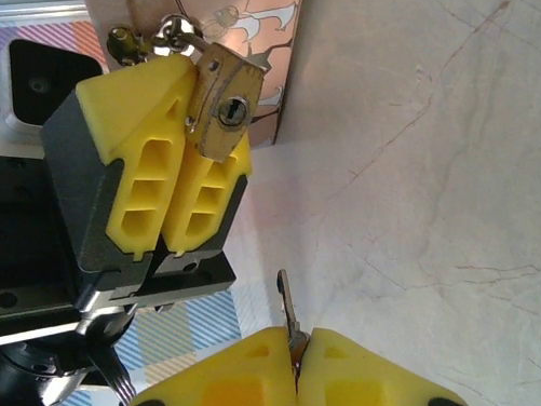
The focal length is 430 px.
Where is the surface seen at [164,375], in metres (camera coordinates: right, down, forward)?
(-0.176, 0.288, 0.721)

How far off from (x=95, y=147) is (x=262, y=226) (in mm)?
254

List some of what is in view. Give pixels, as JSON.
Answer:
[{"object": "key", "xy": [288, 306]}]

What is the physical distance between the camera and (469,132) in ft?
0.367

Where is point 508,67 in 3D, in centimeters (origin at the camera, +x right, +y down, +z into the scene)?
(5.5, -3.2, 9.5)

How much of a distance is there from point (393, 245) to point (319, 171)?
70 mm

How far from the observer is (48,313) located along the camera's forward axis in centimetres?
15.0

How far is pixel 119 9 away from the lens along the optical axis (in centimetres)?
15.2

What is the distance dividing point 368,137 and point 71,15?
76.3 cm

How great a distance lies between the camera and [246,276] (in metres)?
0.514

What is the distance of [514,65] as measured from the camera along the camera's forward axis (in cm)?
9.3

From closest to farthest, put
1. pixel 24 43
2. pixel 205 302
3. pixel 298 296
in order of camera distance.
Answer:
pixel 24 43 < pixel 298 296 < pixel 205 302

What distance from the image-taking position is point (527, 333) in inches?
4.23

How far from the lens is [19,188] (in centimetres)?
16.1

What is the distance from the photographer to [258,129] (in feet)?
0.859

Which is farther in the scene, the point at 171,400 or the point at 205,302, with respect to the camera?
the point at 205,302

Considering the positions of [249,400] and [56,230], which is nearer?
[249,400]
